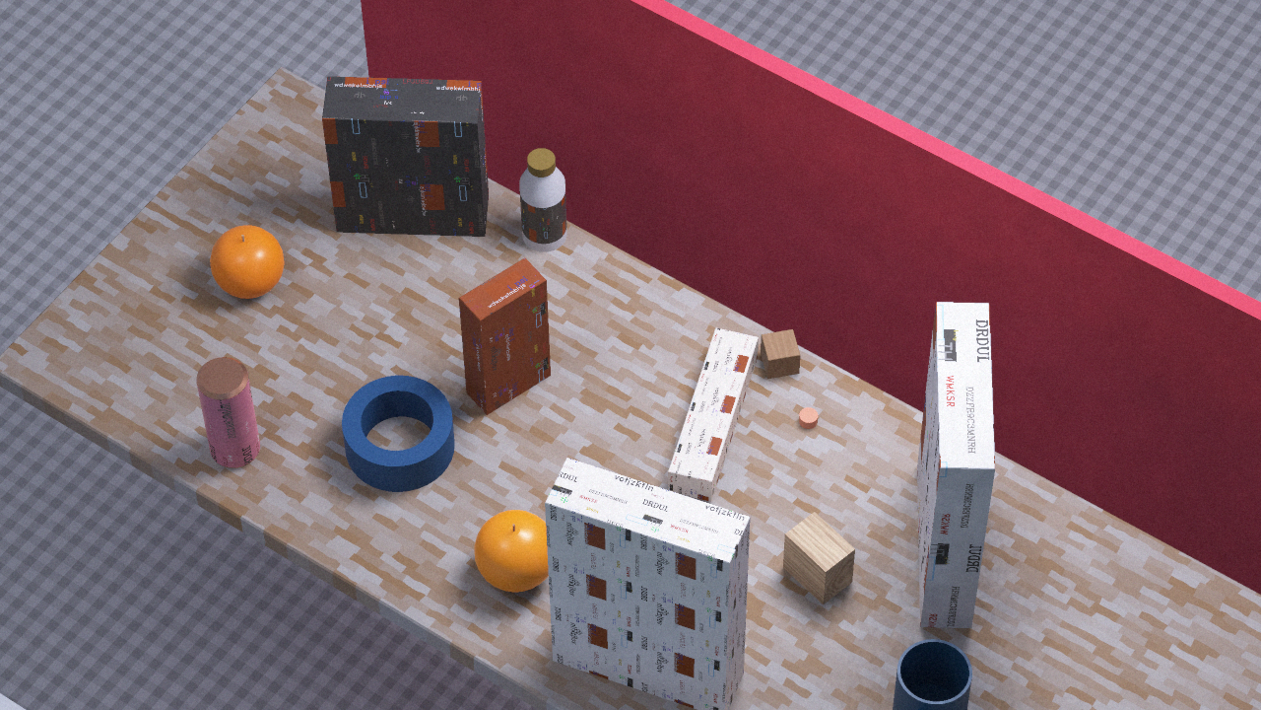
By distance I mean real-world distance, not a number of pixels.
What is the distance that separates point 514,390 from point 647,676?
388 millimetres

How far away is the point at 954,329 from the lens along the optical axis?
322.7cm

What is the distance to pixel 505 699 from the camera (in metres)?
4.114

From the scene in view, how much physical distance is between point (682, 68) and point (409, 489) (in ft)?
1.845

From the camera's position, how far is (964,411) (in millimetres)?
3171

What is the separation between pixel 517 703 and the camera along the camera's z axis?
13.485 feet

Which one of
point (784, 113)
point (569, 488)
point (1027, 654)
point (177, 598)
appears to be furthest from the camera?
point (177, 598)

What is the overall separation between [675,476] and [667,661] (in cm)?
25.0

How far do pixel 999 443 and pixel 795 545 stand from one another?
508mm

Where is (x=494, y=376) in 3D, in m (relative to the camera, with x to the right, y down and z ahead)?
(-0.143, 0.022, 3.480)

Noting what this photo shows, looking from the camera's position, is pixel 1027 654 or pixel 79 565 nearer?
pixel 1027 654

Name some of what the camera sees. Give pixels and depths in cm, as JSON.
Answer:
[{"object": "box", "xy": [646, 586], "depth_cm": 316.3}]

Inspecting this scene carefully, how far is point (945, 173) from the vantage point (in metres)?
3.485

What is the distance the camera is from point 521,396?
3.541 meters

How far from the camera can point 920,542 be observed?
3396 millimetres

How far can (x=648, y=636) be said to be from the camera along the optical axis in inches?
127.46

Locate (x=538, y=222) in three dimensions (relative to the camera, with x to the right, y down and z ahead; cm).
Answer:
(-10.0, -14.4, 361.1)

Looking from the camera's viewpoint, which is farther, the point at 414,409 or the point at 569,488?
the point at 414,409
